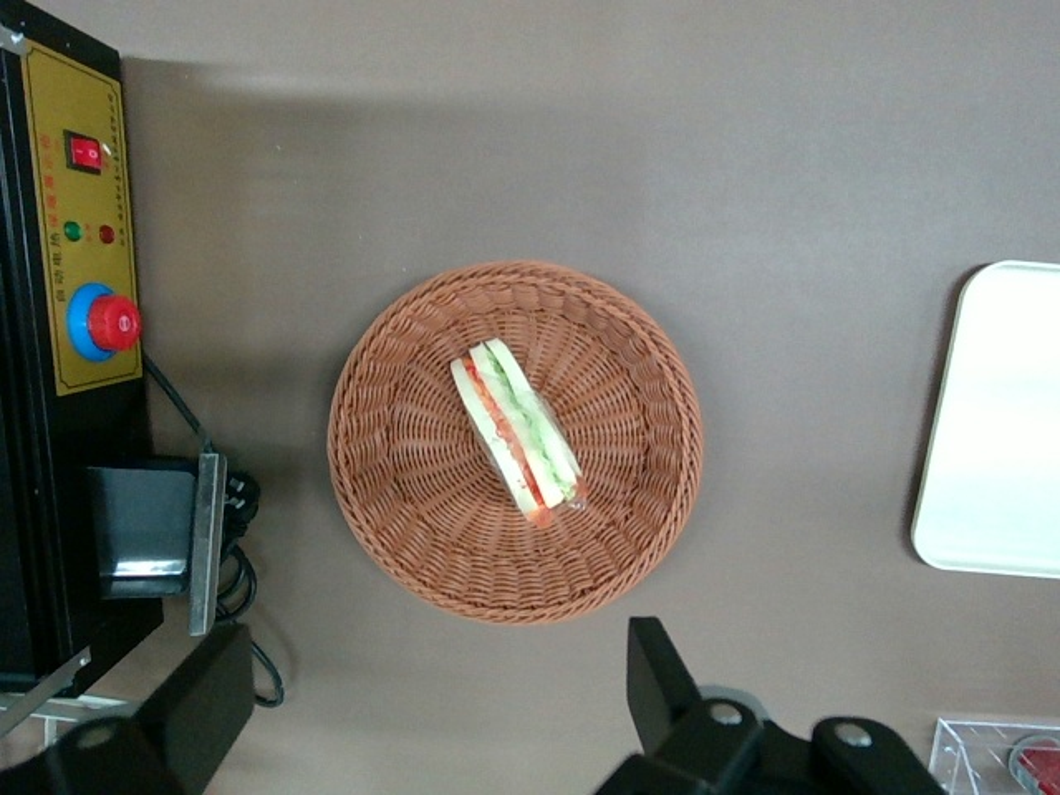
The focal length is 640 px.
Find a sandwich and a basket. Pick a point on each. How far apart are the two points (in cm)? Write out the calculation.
Sandwich: pixel (517, 431), depth ≈ 46.1 cm
Basket: pixel (414, 497), depth ≈ 55.6 cm
Offset in the image plane ≈ 11.0 cm
Depth offset = 55.6 − 46.1 = 9.5 cm
Total distance = √(offset in the image plane² + depth offset²) = √(11.0² + 9.5²) = 14.5 cm
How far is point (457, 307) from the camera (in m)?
0.506
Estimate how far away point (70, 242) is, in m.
0.443
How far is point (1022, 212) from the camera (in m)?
0.511
